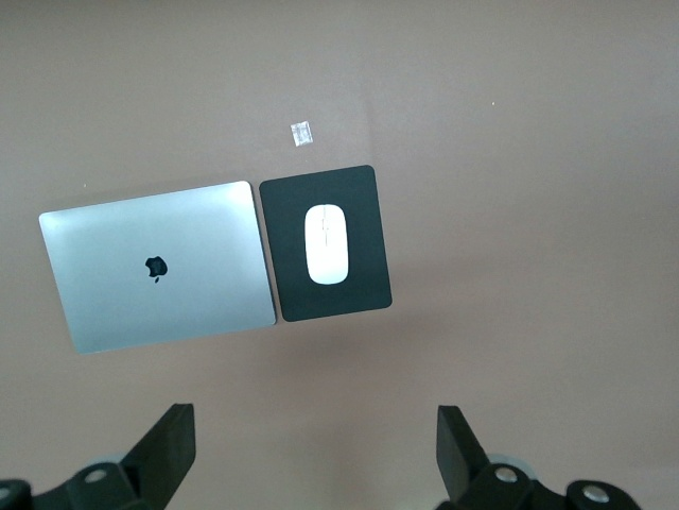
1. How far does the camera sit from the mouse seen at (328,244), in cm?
58
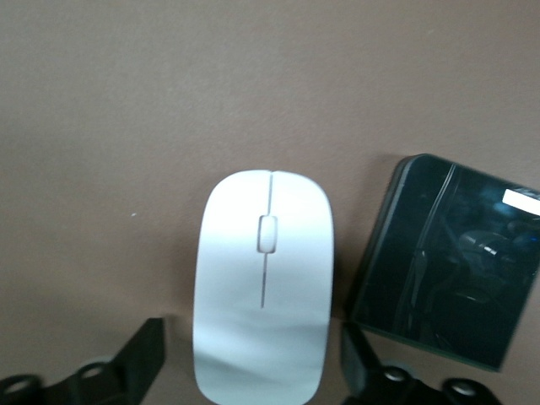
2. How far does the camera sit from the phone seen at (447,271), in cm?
14
